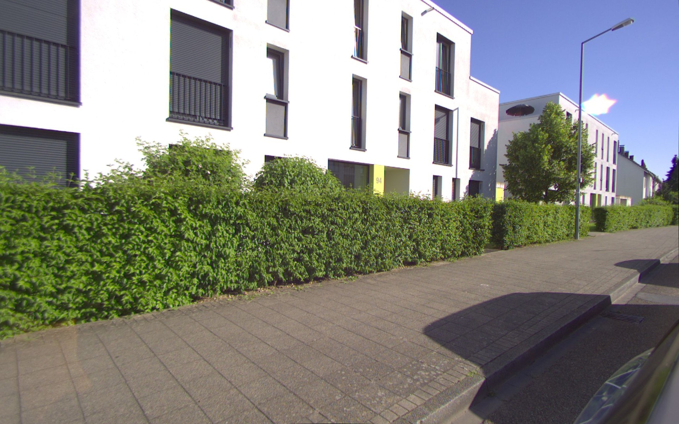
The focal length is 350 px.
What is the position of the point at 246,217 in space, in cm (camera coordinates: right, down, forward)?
(-126, 14, 498)

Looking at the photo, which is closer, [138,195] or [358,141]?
[138,195]

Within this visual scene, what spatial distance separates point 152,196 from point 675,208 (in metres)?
37.8

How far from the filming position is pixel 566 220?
1446cm

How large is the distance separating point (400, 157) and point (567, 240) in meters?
7.41

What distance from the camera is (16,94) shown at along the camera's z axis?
6010mm

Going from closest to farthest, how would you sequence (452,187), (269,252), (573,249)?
(269,252) → (573,249) → (452,187)

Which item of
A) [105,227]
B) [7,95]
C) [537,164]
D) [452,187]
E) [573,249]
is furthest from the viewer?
[537,164]

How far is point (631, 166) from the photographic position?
49421mm

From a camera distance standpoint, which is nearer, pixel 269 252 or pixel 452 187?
pixel 269 252

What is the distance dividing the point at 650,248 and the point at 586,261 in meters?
5.71

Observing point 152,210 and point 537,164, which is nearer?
point 152,210

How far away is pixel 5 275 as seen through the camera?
3329 mm

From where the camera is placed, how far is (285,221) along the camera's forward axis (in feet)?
17.8

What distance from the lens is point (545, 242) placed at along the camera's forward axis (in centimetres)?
1255

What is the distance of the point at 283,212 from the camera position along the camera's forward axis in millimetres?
5445

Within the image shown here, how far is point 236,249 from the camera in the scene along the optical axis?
16.4ft

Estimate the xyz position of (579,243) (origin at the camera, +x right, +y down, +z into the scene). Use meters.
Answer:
(8.98, 1.24, 12.90)

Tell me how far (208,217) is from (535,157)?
1653 cm

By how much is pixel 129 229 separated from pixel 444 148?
1348 centimetres

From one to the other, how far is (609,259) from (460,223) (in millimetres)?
4368

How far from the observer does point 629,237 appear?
52.0ft

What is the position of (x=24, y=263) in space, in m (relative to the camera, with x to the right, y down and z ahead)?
(-3.09, 0.53, 3.50)
